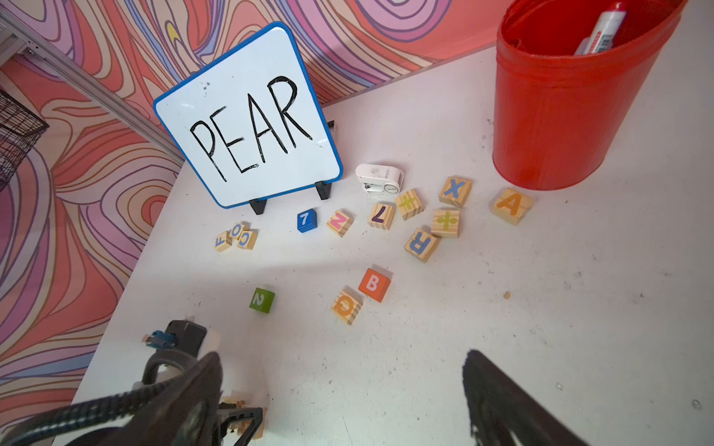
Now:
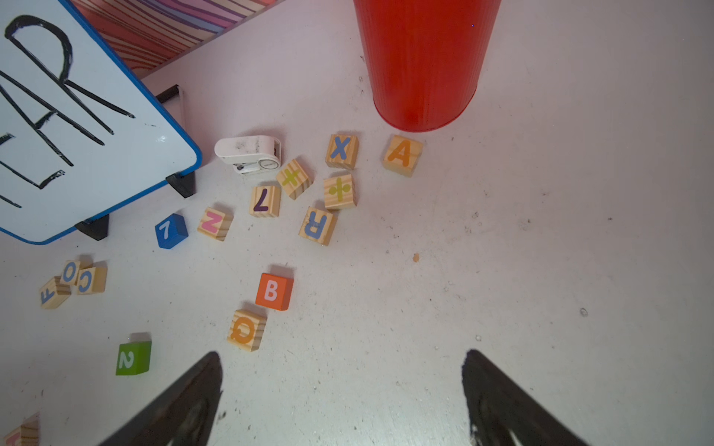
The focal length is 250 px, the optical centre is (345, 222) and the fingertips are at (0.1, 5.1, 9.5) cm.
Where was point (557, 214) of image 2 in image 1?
[679, 297]
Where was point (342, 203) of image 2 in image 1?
[446, 232]
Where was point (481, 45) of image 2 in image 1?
[609, 129]
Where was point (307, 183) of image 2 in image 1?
[419, 209]
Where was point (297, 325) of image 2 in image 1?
[386, 317]
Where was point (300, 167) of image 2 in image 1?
[416, 196]
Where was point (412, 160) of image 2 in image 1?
[521, 211]
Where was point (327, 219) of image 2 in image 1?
[430, 241]
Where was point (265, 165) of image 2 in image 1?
[388, 189]
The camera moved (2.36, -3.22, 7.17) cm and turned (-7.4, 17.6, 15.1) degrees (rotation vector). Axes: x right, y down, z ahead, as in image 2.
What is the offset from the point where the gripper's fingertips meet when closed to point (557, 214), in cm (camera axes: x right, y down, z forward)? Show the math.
In image 1: (679, 297)
Lens distortion: small
With the camera's turn undone = (679, 297) rotated by (7.4, -17.6, -15.1) degrees = (525, 192)
Disparity in x = 525 - 557 = -32 px
Pixels from centre = 525 - 345 = 180 px
Depth = (focal length × move right - pixels from centre × move ahead) / disparity = (250 × 2.36 - 180 × 7.17) / (-32) = (590 - 1290.6) / (-32) = -700.6 / (-32) = 21.9 cm
Right of the camera = (x - centre x) × depth / focal length = (557 - 345) × 21.9 / 250 = 18.6 cm
Down from the camera = (y - centre y) × depth / focal length = (214 - 222) × 21.9 / 250 = -0.7 cm
From the fingertips = (right, down, depth) - fingertips = (18.6, -0.7, 21.9) - (0.1, 5.1, 9.5) = (18.5, -5.8, 12.4) cm
Between the fingers? no
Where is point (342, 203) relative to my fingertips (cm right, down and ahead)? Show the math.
In image 1: (446, 232)
Lens distortion: small
With the camera's turn undone = (446, 232) rotated by (7.4, -17.6, -15.1) degrees = (361, 185)
Disparity in x = 361 - 342 = 19 px
Pixels from centre = 361 - 345 = 16 px
Depth = (focal length × move right - pixels from centre × move ahead) / disparity = (250 × 2.36 - 16 × 7.17) / 19 = (590 - 114.72) / 19 = 475.28 / 19 = 25.0 cm
Right of the camera = (x - centre x) × depth / focal length = (342 - 345) × 25.0 / 250 = -0.3 cm
Down from the camera = (y - centre y) × depth / focal length = (203 - 222) × 25.0 / 250 = -1.9 cm
From the fingertips = (right, down, depth) - fingertips = (-0.3, -1.9, 25.0) - (0.1, 5.1, 9.5) = (-0.4, -7.0, 15.5) cm
Between the fingers? no
